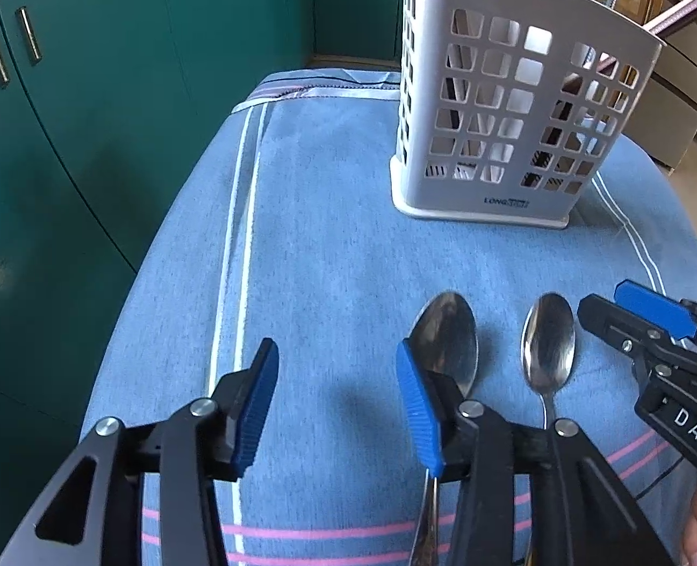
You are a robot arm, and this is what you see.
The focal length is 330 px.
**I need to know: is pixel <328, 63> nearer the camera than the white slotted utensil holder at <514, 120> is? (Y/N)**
N.

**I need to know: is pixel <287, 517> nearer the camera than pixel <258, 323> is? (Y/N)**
Y.

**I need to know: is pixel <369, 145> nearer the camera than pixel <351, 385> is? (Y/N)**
N.

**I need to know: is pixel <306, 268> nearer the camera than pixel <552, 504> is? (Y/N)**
N.

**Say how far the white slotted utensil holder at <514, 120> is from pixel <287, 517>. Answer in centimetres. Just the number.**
22.2

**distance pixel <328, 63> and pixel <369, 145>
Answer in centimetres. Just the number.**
151.8

